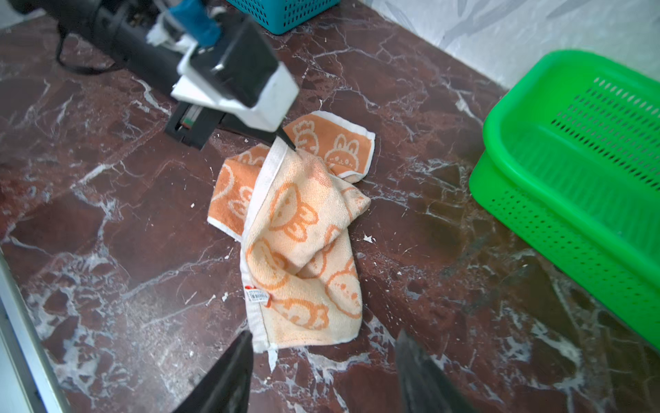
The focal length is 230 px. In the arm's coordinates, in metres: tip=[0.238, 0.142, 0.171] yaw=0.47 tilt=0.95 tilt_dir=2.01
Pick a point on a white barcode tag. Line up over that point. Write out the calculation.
White barcode tag: at (257, 296)
Where the gripper would land: (312, 339)
Gap right in the picture: about -0.052 m
Gap up in the picture: about 0.034 m
Picture right, in the arm's axes = (cos(yaw), sin(yaw)) = (cos(0.47), sin(0.47)) = (0.892, 0.453)
Picture up, in the arm's axes = (-sin(yaw), cos(yaw)) = (-0.453, 0.892)
Move = gap right * picture right + gap up * picture up = -0.052 * (0.892, 0.453) + 0.034 * (-0.453, 0.892) = (-0.062, 0.007) m
Target = tip + move = (0.238, 0.142) + (-0.062, 0.007) = (0.176, 0.149) m
Length of the move = sqrt((-0.062)^2 + 0.007^2) = 0.062 m
Lined up before moving (within 0.02 m)? 0.062 >= 0.02, so no
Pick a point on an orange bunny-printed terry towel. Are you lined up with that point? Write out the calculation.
Orange bunny-printed terry towel: at (285, 204)
Where the gripper would land: (312, 339)
Gap right in the picture: about -0.029 m
Gap up in the picture: about 0.109 m
Picture right, in the arm's axes = (cos(yaw), sin(yaw)) = (cos(0.47), sin(0.47)) = (0.892, 0.453)
Picture up, in the arm's axes = (-sin(yaw), cos(yaw)) = (-0.453, 0.892)
Move = gap right * picture right + gap up * picture up = -0.029 * (0.892, 0.453) + 0.109 * (-0.453, 0.892) = (-0.075, 0.084) m
Target = tip + move = (0.238, 0.142) + (-0.075, 0.084) = (0.163, 0.226) m
Length of the move = sqrt((-0.075)^2 + 0.084^2) = 0.113 m
Lined up (within 0.02 m)? 0.113 >= 0.02, so no
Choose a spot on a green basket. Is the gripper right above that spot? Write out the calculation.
Green basket: at (564, 178)
Where the gripper would land: (312, 339)
Gap right in the picture: about 0.365 m
Gap up in the picture: about 0.191 m
Picture right, in the arm's axes = (cos(yaw), sin(yaw)) = (cos(0.47), sin(0.47)) = (0.892, 0.453)
Picture up, in the arm's axes = (-sin(yaw), cos(yaw)) = (-0.453, 0.892)
Move = gap right * picture right + gap up * picture up = 0.365 * (0.892, 0.453) + 0.191 * (-0.453, 0.892) = (0.239, 0.336) m
Target = tip + move = (0.238, 0.142) + (0.239, 0.336) = (0.477, 0.478) m
Length of the move = sqrt(0.239^2 + 0.336^2) = 0.412 m
Lined up (within 0.02 m)? 0.412 >= 0.02, so no
